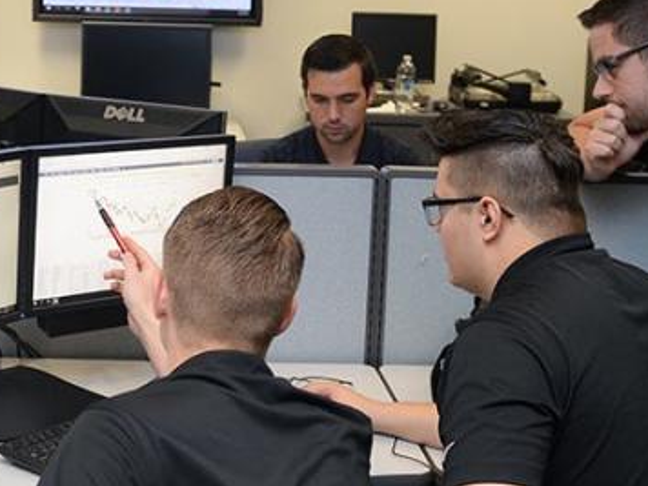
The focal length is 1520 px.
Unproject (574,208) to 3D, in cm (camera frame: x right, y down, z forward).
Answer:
(32, -4, 202)

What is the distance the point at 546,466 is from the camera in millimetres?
1800

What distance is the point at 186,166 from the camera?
8.50 ft

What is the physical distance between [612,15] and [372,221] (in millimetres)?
544

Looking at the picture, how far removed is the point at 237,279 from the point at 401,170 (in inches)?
47.3

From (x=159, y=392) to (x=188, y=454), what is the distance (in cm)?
8

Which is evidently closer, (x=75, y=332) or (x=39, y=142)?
(x=75, y=332)

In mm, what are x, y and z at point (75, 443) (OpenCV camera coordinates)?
(-233, 188, 1410)

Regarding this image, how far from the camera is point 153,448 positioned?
1.41 m

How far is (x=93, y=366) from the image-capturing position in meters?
2.67

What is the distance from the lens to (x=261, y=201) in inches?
65.9

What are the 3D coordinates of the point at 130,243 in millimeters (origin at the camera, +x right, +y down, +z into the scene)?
(-265, 0, 2067)

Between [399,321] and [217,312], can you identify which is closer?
[217,312]

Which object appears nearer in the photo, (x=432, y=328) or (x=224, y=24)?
(x=432, y=328)

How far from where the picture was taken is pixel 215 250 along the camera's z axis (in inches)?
62.1

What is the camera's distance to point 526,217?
2006 millimetres

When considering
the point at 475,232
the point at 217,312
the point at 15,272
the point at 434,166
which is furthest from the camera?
the point at 434,166

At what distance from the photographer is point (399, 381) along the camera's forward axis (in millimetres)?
2702

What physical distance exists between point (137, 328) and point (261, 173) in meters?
0.77

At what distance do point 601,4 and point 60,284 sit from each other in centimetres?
101

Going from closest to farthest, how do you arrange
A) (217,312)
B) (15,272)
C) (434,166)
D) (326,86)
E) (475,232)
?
(217,312)
(475,232)
(15,272)
(434,166)
(326,86)

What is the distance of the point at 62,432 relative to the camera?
88.3 inches

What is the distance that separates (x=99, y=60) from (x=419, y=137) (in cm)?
178
